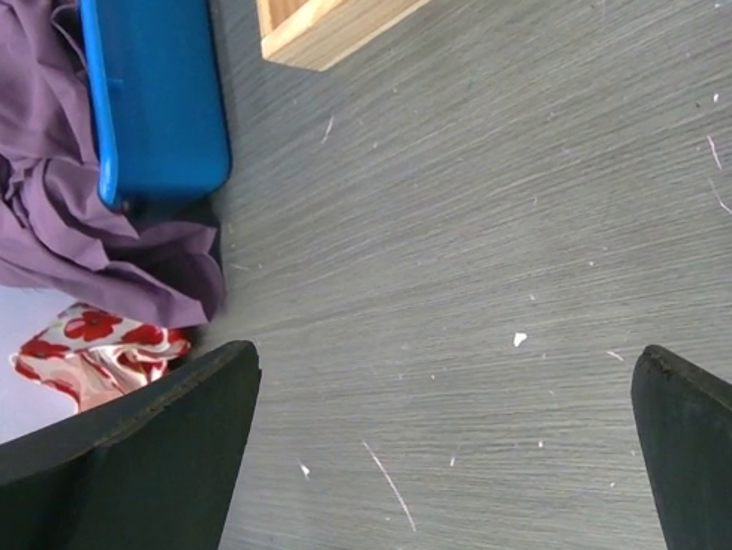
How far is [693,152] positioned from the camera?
0.946 ft

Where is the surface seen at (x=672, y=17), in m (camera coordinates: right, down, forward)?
(0.147, -0.124, 0.293)

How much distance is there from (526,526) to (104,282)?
46.1 cm

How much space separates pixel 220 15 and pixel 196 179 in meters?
0.17

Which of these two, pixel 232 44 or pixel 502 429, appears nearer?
pixel 502 429

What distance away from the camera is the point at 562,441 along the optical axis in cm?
35.8

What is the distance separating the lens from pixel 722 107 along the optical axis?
0.28m

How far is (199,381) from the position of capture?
0.398ft

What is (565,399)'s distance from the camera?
35.5cm

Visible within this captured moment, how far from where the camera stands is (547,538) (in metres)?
0.37

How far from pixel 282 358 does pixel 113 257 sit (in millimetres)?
183

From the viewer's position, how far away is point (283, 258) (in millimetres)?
589

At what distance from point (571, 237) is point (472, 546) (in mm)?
218

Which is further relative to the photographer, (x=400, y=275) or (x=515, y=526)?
(x=400, y=275)

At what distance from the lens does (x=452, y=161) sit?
0.42 meters

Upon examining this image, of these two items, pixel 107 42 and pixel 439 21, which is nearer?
pixel 439 21

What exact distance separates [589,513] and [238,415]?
10.83 inches

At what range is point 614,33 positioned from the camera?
1.047 feet

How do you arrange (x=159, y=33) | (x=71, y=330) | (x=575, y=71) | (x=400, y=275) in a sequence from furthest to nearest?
(x=71, y=330) → (x=159, y=33) → (x=400, y=275) → (x=575, y=71)

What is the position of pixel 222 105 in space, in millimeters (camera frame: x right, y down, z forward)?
(-137, -165, 655)

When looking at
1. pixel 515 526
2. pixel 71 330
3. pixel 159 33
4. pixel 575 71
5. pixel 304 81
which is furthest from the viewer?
pixel 71 330

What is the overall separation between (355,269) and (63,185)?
0.869 ft

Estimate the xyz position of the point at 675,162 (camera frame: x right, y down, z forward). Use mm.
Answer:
(150, -54, 296)
